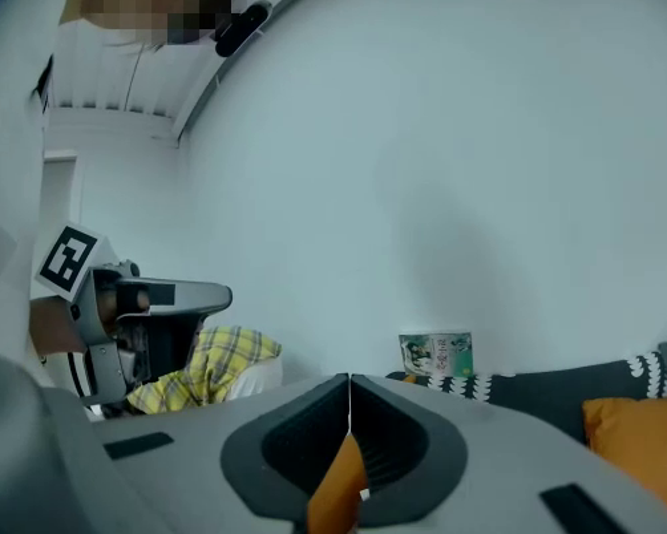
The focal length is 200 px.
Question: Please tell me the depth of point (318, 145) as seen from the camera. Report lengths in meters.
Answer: 0.728 m

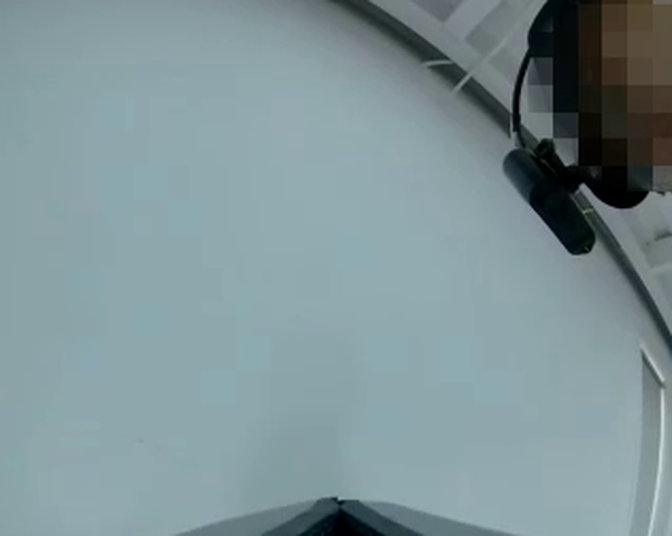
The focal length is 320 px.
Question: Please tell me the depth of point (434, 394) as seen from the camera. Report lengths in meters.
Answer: 0.729 m

